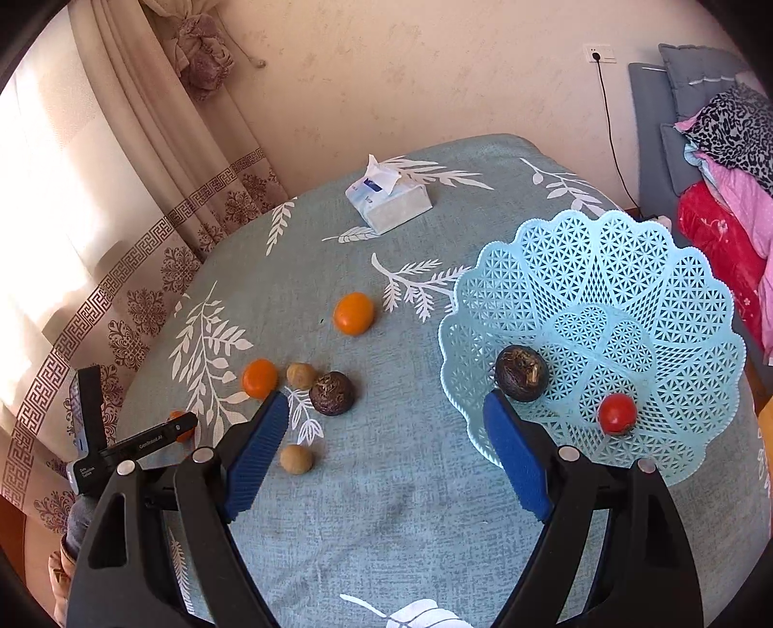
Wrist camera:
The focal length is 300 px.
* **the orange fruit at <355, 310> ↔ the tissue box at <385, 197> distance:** 18.4 centimeters
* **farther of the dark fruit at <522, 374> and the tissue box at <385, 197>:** The tissue box
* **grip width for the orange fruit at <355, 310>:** 4.1 centimeters
